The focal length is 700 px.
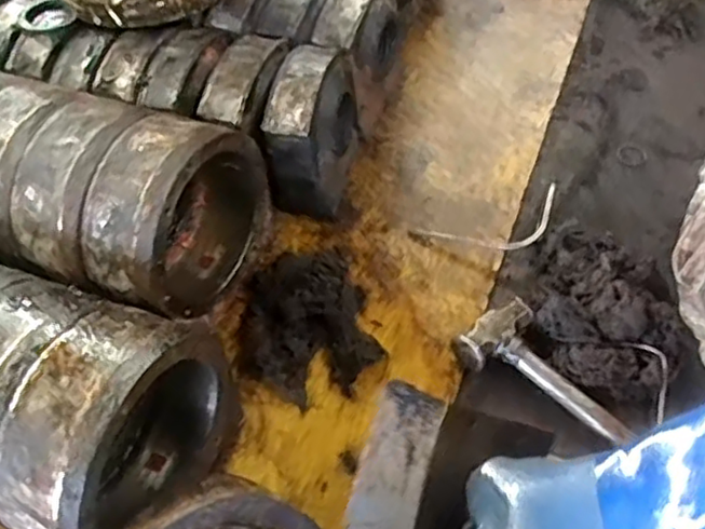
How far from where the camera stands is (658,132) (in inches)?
40.40

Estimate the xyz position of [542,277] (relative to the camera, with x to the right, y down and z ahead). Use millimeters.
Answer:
(235, 17, 870)

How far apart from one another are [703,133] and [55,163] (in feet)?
2.869

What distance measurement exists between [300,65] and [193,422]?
443mm

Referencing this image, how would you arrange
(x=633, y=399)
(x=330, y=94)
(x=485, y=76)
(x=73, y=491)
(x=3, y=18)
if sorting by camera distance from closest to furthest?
(x=73, y=491), (x=633, y=399), (x=330, y=94), (x=3, y=18), (x=485, y=76)

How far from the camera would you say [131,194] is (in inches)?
27.55

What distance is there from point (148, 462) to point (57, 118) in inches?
14.87

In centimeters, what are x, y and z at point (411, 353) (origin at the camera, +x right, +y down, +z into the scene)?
(6.9, 10.3, 81.5)

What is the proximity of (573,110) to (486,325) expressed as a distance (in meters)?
0.431

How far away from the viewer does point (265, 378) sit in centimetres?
82.2

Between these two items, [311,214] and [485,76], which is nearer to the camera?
[311,214]

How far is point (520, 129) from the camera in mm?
1042

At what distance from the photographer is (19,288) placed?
0.671m

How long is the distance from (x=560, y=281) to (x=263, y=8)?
0.535 m

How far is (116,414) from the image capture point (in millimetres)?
571

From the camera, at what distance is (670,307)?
30.93 inches

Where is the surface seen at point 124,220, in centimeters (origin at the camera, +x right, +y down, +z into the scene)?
(-22.9, -4.4, 70.7)

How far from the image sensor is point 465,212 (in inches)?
37.63

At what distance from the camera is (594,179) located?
3.222ft

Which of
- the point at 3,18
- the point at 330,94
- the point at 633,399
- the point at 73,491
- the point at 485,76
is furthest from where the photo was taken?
the point at 485,76

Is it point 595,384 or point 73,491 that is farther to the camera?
point 595,384

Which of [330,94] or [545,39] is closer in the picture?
[330,94]

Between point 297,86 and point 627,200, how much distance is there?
473mm
